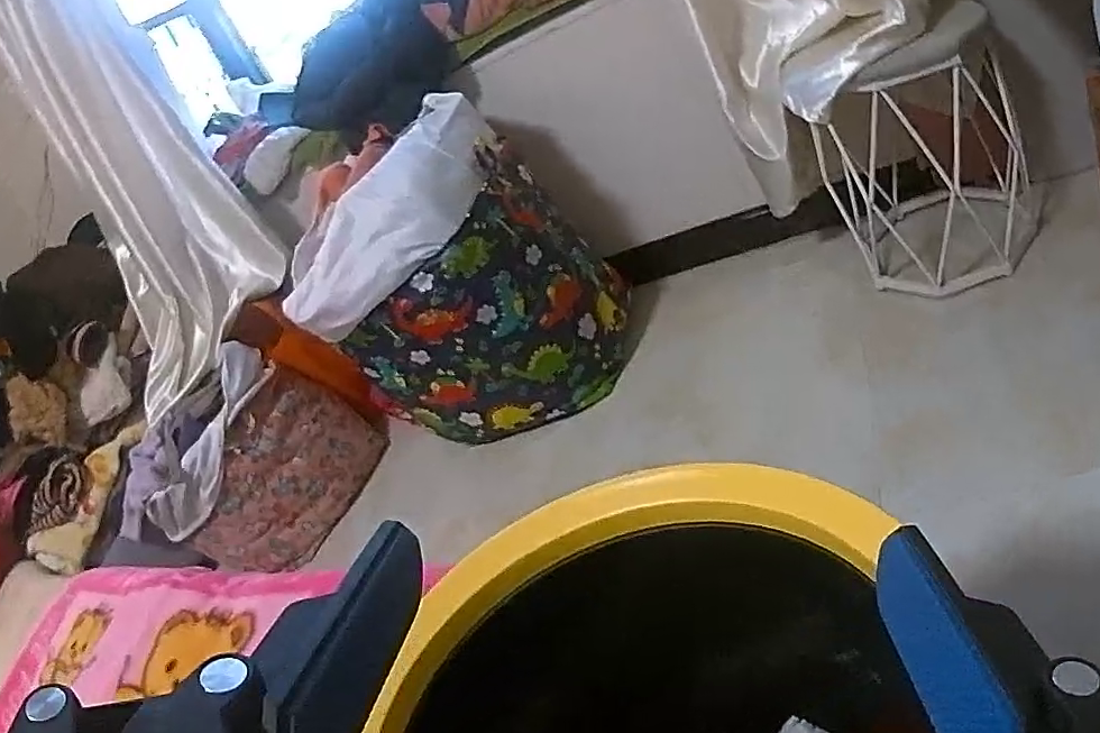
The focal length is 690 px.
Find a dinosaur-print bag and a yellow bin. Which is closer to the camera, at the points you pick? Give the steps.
Dinosaur-print bag: at (507, 331), depth ~ 120.0 cm
Yellow bin: at (657, 610), depth ~ 33.1 cm
Comparison: 33.1 < 120.0
Closer to the camera: yellow bin
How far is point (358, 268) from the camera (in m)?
1.074
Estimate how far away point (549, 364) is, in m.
1.266
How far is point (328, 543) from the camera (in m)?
1.406
